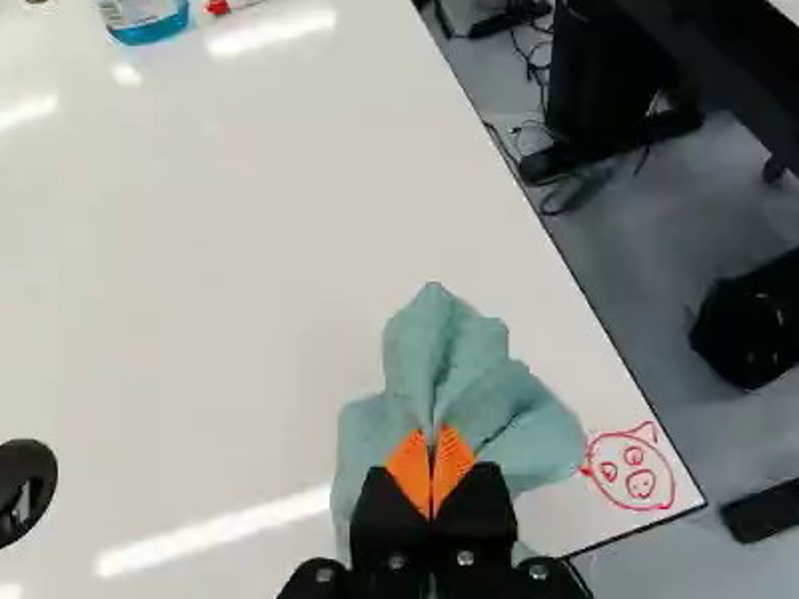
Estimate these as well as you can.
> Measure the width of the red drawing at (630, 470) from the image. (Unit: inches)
2.0 inches.
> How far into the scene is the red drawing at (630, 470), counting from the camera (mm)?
334 millimetres.
